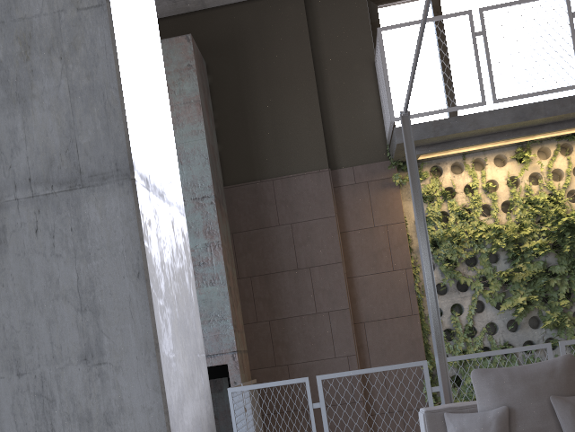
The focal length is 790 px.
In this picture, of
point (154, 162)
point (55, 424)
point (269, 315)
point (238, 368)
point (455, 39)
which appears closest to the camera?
point (55, 424)

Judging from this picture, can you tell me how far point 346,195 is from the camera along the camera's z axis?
28.7 ft

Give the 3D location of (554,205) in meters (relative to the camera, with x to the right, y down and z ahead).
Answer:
(2.84, -0.09, 8.67)

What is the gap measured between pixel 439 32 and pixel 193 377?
7858 mm

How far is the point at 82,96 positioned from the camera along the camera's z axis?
5.39ft

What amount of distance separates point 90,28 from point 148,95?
261mm

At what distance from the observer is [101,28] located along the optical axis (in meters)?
1.66

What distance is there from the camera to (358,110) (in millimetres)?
8914

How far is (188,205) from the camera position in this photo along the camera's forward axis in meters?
7.93

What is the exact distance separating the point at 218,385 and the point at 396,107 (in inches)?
144

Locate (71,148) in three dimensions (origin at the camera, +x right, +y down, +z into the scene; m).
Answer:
(-0.44, -0.14, 1.63)

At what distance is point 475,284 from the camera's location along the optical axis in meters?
8.59

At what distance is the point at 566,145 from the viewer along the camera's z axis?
8900mm

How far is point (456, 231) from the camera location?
862 cm

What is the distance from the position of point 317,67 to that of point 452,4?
5.29ft

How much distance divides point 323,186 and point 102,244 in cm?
713

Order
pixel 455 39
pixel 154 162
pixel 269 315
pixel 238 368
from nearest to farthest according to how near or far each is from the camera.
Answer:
pixel 154 162 < pixel 238 368 < pixel 269 315 < pixel 455 39

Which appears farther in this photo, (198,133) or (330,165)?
(330,165)

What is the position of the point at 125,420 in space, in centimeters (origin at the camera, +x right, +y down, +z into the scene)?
(-33, 41, 153)

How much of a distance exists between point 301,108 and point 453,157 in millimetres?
1732

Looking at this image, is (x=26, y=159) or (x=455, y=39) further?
(x=455, y=39)

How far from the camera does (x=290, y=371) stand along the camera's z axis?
27.4 ft

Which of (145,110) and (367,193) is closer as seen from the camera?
(145,110)
